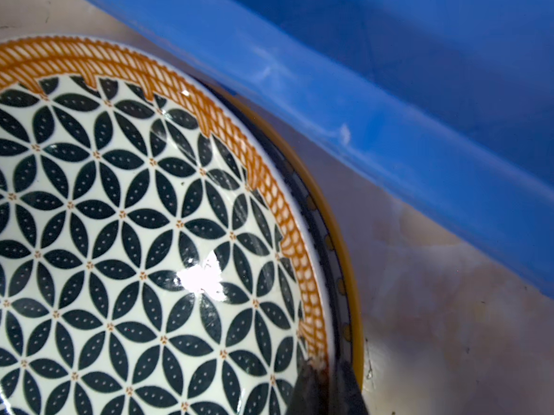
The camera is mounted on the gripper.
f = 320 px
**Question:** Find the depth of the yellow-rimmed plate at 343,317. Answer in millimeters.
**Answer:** 91 millimeters or so.

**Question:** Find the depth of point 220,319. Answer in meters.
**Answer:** About 0.141 meters from the camera.

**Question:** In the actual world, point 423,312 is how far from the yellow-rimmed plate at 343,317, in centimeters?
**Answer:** Looks like 6.6 centimeters.

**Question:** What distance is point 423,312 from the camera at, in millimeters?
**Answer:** Estimated at 136 millimeters.

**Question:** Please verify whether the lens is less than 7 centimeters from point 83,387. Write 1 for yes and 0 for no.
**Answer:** 0

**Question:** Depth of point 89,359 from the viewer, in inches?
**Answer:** The camera is 6.2 inches from point 89,359.

